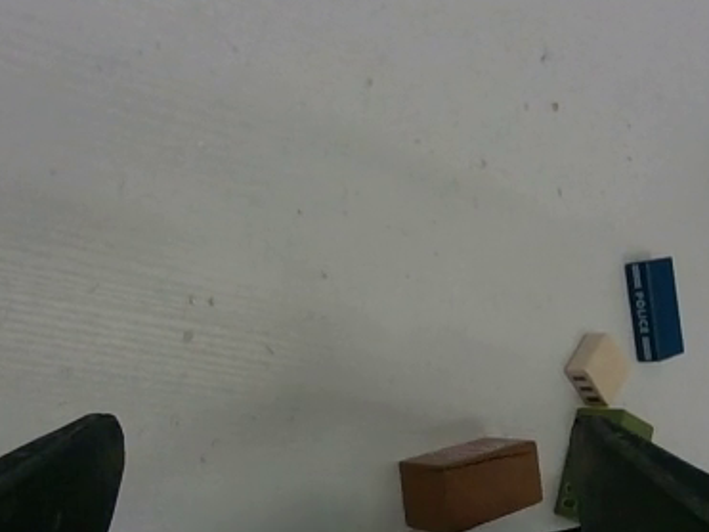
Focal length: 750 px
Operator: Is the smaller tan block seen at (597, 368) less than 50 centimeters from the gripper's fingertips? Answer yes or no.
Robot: Yes.
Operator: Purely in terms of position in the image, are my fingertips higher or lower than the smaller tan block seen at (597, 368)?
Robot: Lower.
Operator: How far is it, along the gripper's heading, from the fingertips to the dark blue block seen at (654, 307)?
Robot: Around 22.8 centimeters.
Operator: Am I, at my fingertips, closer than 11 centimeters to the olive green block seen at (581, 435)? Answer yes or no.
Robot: Yes.
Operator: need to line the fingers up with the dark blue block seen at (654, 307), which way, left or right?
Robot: Right.
